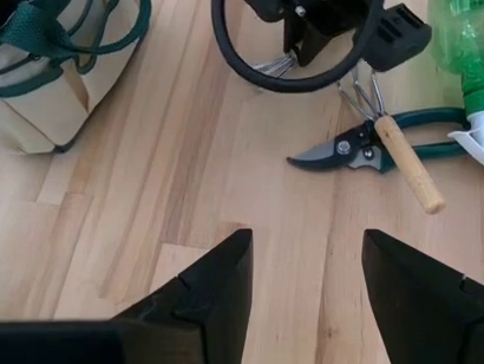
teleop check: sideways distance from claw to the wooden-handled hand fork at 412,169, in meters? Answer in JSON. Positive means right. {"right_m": 0.091}
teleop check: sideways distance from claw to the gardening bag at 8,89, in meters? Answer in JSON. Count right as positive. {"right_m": -0.185}
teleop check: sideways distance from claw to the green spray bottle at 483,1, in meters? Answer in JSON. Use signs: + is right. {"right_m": 0.157}
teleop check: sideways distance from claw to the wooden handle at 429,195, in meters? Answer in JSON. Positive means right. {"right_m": 0.098}
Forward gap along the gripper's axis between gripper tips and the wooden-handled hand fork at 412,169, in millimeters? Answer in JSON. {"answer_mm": 174}
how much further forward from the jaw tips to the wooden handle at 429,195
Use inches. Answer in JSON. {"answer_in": 6.1}
